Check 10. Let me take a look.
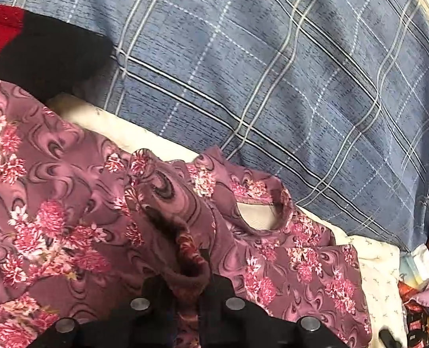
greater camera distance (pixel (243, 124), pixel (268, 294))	Pixel (243, 124)
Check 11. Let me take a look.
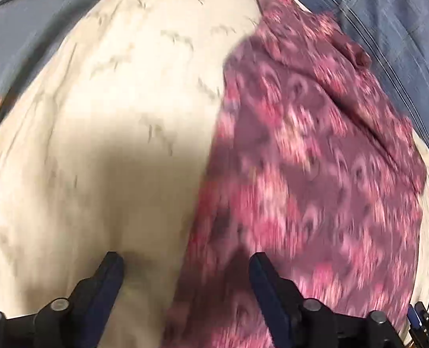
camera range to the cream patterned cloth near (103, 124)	119 mm
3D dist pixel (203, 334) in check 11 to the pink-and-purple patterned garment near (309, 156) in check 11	143 mm
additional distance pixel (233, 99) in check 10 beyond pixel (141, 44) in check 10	40 mm
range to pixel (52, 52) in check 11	113 mm
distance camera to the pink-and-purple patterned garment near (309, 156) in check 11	176 mm
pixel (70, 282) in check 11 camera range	93 mm
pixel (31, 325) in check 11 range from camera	53 mm
